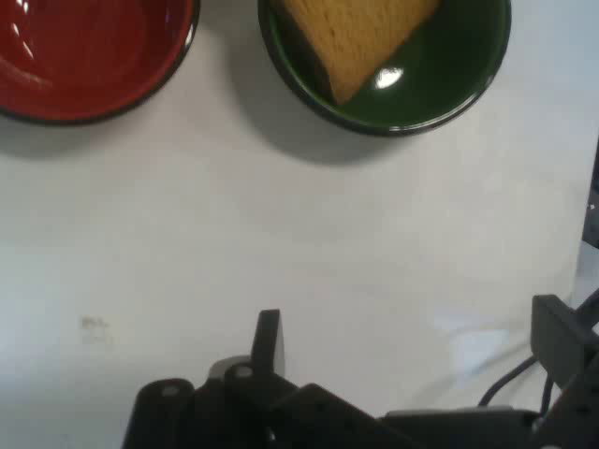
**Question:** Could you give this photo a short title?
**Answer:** Two Bowls Before a Robot Gripper

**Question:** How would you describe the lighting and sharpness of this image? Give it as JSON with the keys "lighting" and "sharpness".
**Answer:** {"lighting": "somewhat dim and uneven, with soft shadows and shiny highlights on the bowls", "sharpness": "slightly soft and low resolution"}

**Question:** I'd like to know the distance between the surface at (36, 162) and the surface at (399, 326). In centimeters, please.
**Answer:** 27.4 cm

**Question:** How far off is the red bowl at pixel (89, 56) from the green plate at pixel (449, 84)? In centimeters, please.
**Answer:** 23.4 cm

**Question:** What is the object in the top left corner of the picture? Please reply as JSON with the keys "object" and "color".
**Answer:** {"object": "bowl", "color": "red with a dark rim"}

